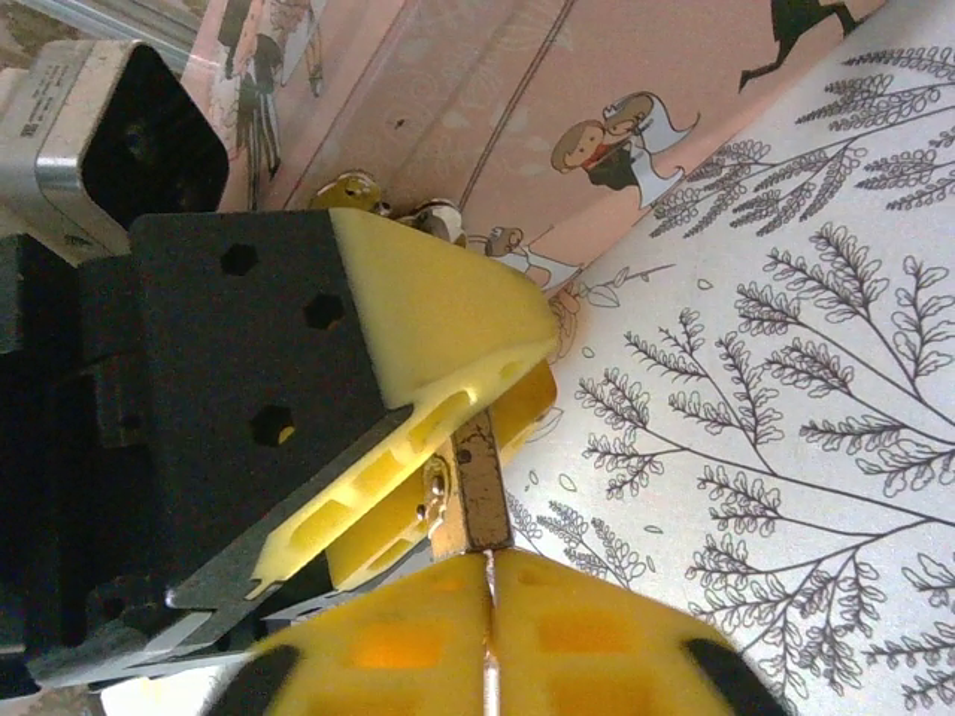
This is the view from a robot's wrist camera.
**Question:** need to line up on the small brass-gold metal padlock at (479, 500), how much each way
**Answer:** Left by 0.1 centimetres / up by 1.2 centimetres

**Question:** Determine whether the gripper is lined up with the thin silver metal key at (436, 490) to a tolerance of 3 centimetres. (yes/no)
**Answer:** Yes

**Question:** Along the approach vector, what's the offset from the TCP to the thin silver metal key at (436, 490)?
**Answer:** Around 1.2 centimetres

